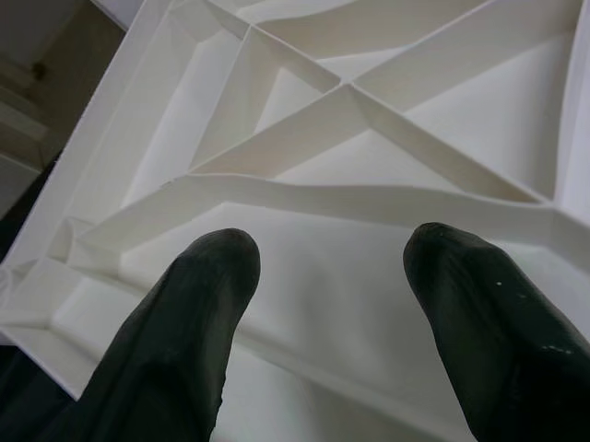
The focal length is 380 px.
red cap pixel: No red cap in view
ribs position in the image: <350, 102>
